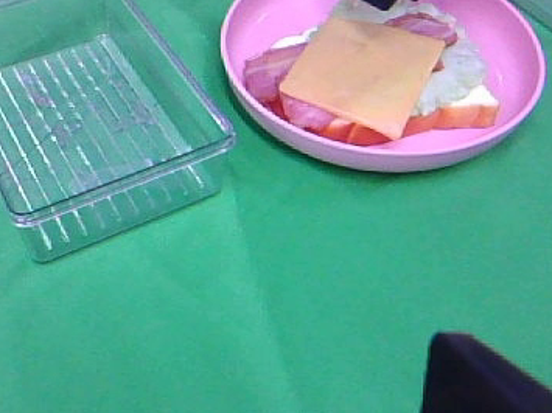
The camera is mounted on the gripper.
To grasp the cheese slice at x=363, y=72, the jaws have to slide right.
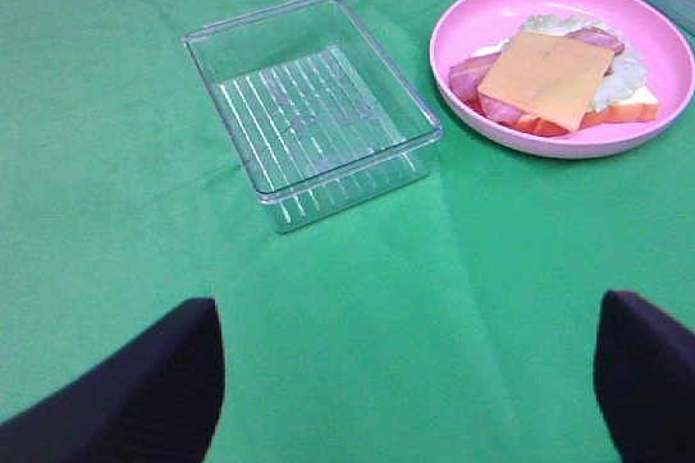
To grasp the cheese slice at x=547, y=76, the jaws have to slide right.
